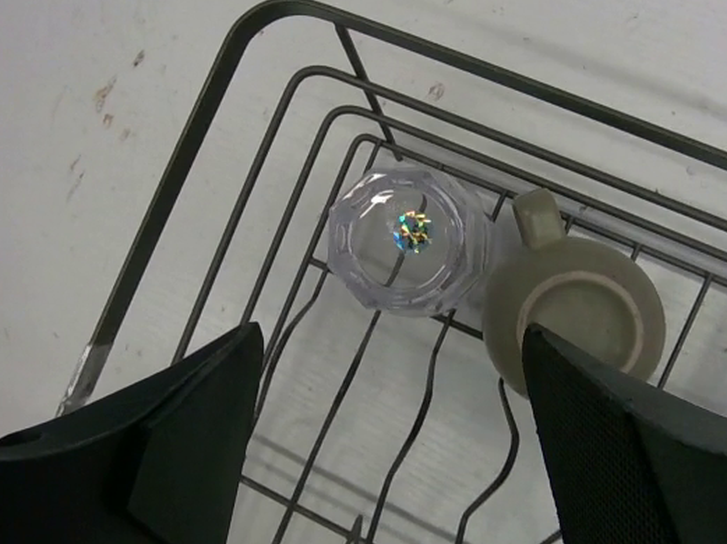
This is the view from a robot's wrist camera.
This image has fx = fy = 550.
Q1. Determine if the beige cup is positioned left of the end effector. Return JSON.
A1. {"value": false}

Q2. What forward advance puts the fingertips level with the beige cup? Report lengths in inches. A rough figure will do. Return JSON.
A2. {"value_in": 1}

